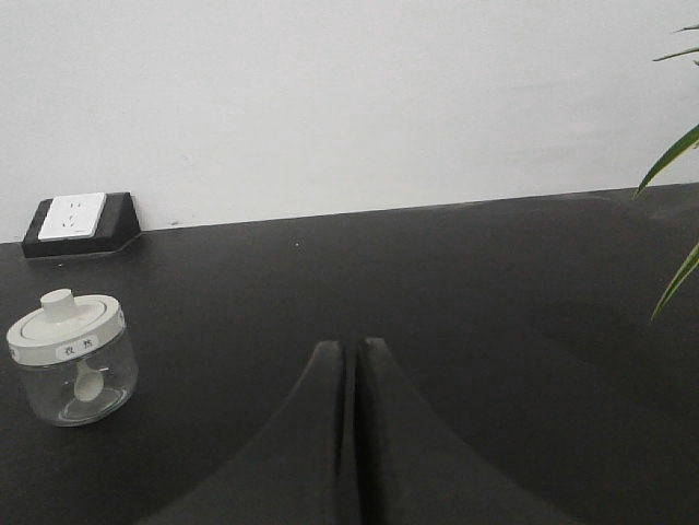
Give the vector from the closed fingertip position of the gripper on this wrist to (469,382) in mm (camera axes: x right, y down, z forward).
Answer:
(95, 80, 309)

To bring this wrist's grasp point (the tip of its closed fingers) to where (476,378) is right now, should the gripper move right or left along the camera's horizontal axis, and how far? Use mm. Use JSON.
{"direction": "right", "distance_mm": 102}

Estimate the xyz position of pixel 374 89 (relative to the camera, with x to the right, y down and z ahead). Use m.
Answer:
(0.037, -0.234, 0.812)

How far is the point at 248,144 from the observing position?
0.85 m

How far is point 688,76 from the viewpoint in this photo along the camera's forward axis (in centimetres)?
79.5

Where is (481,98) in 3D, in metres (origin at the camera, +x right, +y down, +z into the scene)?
(0.198, -0.219, 0.813)

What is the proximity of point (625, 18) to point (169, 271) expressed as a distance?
72.5 cm

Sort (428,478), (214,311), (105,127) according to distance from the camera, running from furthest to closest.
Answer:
1. (105,127)
2. (214,311)
3. (428,478)

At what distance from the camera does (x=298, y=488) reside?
65 millimetres

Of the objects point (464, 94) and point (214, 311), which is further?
point (464, 94)

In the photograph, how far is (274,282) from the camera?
0.65 meters

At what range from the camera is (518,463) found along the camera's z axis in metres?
0.35

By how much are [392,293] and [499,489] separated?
52.3cm

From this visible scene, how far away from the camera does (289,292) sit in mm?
620

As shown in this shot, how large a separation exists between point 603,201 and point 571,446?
532 mm

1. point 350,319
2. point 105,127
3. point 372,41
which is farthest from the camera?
point 105,127

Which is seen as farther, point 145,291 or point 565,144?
point 565,144

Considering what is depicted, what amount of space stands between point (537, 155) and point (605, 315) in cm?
40.3

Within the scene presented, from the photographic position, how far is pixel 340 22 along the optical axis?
77.7cm

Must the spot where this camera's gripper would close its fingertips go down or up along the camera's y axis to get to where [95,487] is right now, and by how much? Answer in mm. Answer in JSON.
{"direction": "down", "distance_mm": 136}

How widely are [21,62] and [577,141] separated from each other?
2.809 feet

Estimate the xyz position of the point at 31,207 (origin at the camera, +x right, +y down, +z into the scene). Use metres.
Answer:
(-0.536, -0.063, 0.910)

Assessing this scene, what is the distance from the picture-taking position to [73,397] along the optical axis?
1.345 ft

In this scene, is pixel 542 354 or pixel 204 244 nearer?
pixel 542 354

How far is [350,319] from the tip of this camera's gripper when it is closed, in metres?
0.43

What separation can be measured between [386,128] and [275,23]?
0.22 meters

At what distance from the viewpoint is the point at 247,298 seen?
2.036 ft
